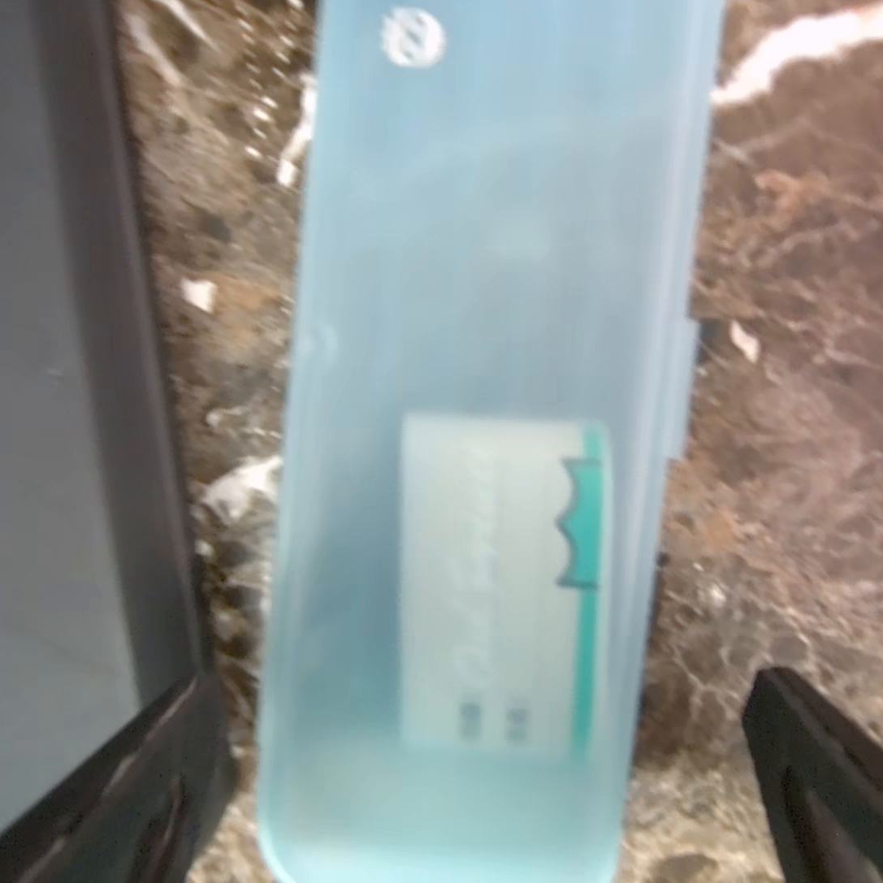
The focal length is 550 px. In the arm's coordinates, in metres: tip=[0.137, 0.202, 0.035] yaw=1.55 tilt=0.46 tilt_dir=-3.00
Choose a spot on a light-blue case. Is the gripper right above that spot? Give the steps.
Light-blue case: at (472, 718)
Going straight down, the gripper lands at: (481, 675)
Error right in the picture ~ -0.002 m
Error up in the picture ~ -0.008 m
Picture right, in the arm's axes = (cos(yaw), sin(yaw)) = (cos(1.55), sin(1.55)) = (0.021, 1.000)
Picture up, in the arm's axes = (-sin(yaw), cos(yaw)) = (-1.000, 0.021)
Move = error right * picture right + error up * picture up = -0.002 * (0.021, 1.000) + (-0.008) * (-1.000, 0.021) = (0.008, -0.002) m
New position = tip + move = (0.137, 0.202) + (0.008, -0.002) = (0.145, 0.200) m
Length of the move = sqrt(0.008**2 + (-0.002)**2) = 0.008 m
Lined up (within 0.02 m)? 0.008 < 0.02, so yes
